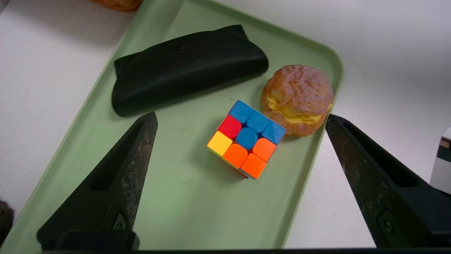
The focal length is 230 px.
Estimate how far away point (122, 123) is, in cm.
26.9
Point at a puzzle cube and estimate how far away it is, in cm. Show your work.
Position in the image: (246, 138)
Opposite edges: (230, 165), (262, 114)
Apparent size = √((262 − 230)² + (165 − 114)²) = 60 px
Actual size ≈ 5.7 cm
Depth = focal length × actual size / apparent size = 230 × 5.7 / 60 = 21.9 cm
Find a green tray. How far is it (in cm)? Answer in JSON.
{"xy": [207, 210], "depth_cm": 25.3}
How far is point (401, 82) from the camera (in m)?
0.287
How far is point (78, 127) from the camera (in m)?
0.264
